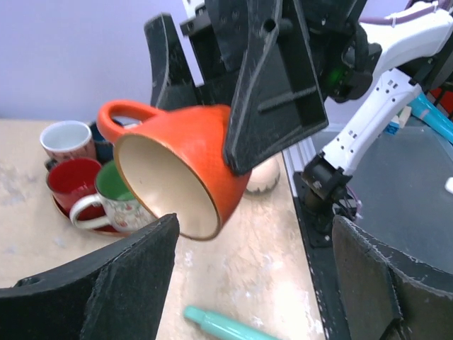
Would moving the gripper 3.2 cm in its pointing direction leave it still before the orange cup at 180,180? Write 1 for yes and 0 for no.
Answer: 0
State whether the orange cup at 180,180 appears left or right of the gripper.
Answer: left
